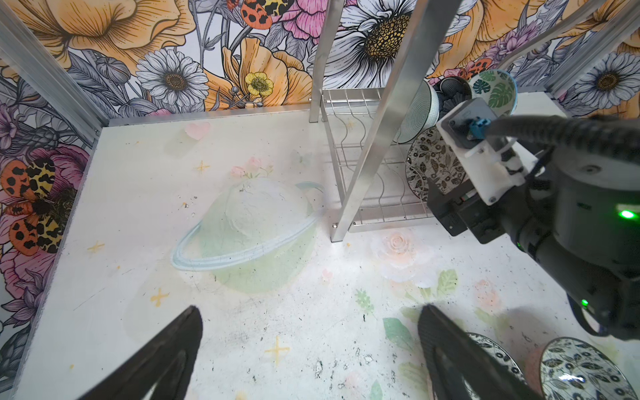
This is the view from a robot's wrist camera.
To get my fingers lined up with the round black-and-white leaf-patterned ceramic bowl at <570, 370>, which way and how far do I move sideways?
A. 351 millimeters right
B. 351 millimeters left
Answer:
A. 351 millimeters right
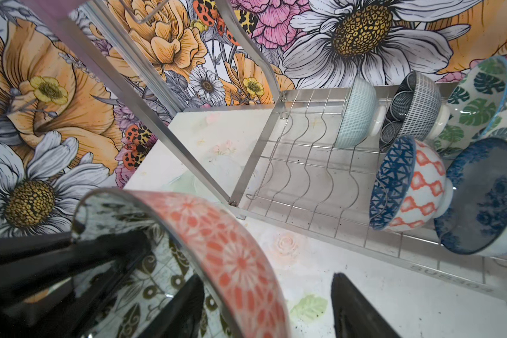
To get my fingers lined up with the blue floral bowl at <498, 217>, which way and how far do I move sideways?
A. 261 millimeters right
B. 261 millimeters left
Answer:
A. 261 millimeters right
